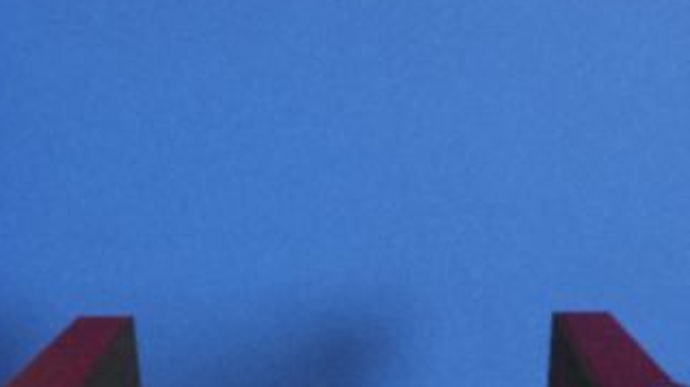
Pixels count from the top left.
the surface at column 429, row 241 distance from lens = 16.2 cm
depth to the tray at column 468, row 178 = 15.9 cm
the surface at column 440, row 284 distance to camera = 16.4 cm
